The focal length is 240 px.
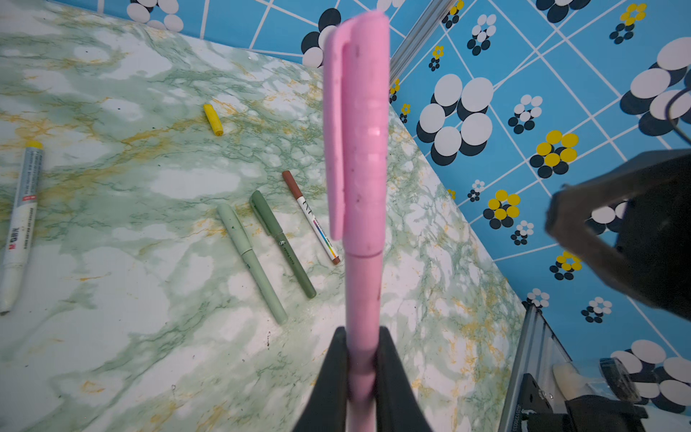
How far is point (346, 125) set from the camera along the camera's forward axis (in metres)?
0.06

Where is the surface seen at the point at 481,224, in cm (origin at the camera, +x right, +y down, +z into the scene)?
(33.3, 6.4, 67.0)

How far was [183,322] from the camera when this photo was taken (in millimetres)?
206

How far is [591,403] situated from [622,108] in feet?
1.60

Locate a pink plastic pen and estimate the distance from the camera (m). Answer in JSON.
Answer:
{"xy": [362, 284], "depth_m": 0.071}

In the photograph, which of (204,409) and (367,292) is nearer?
(367,292)

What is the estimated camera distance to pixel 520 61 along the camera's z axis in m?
0.56

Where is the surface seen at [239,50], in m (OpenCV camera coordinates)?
(-0.216, -0.248, 0.427)

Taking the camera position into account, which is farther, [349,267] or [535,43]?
[535,43]

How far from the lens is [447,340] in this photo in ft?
1.25

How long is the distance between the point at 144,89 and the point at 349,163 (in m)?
0.36

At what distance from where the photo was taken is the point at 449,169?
0.70 metres

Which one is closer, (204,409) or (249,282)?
(204,409)

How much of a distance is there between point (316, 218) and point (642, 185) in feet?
1.00

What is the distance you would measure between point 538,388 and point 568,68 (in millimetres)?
594

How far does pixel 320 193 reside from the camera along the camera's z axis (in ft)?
1.23

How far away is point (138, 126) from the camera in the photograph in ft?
0.86

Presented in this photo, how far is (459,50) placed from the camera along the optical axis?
2.100 feet
